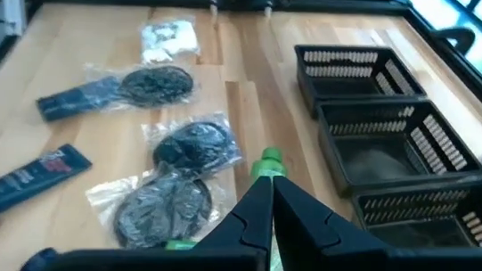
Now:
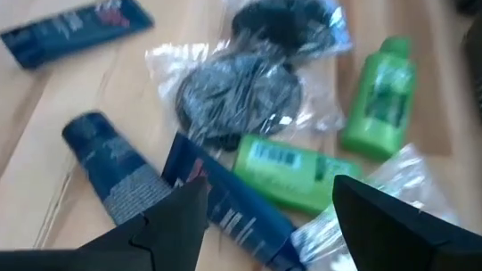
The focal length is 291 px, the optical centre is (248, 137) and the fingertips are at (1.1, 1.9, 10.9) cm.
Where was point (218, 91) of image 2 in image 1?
[147, 211]
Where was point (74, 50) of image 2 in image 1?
[24, 199]
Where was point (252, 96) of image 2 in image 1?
[174, 210]
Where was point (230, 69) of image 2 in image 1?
[154, 192]
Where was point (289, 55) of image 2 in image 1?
[197, 173]
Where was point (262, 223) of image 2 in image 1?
out of view
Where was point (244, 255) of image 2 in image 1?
out of view
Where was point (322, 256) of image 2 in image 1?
out of view
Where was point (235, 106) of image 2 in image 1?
[161, 220]
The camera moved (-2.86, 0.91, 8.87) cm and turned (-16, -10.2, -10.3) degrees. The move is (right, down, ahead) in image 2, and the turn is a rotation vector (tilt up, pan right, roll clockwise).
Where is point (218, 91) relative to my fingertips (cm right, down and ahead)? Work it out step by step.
In image 1: (147, 211)
Lens distortion: small
Corrected for the turn = (147, 211) rotated by (16, 10.2, 10.3) degrees = (200, 114)
Disparity in y = 114 - 91 = 23 px
Pixels from centre = 114 - 137 = -23 px
Depth = (focal length · move down - pixels from centre · move ahead) / disparity = (291 · 0.91 - (-23) · 8.87) / 23 = (264.81 - (-204.01)) / 23 = 468.82 / 23 = 20.4 cm
Right of the camera = (x - centre x) · depth / focal length = (218 - 248) · 20.4 / 291 = -2.1 cm
Down from the camera = (y - centre y) · depth / focal length = (91 - 137) · 20.4 / 291 = -3.2 cm
From the fingertips = (right, down, depth) - fingertips = (-2.1, -3.2, 20.4) - (1.1, 1.9, 10.9) = (-3.2, -5.1, 9.5) cm
Is that point where the fingertips would close? no
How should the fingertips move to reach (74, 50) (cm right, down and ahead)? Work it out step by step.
In image 1: (24, 199)
Lens distortion: small
Corrected for the turn = (24, 199) rotated by (16, 10.2, 10.3) degrees = (98, 83)
Disparity in y = 83 - 50 = 33 px
Pixels from centre = 83 - 137 = -54 px
Depth = (focal length · move down - pixels from centre · move ahead) / disparity = (291 · 0.91 - (-54) · 8.87) / 33 = (264.81 - (-478.98)) / 33 = 743.79 / 33 = 22.5 cm
Right of the camera ≈ -13.7 cm
Down from the camera ≈ -6.8 cm
From the fingertips = (right, down, depth) - fingertips = (-13.7, -6.8, 22.5) - (1.1, 1.9, 10.9) = (-14.8, -8.7, 11.6) cm
Is that point where the fingertips would close? no
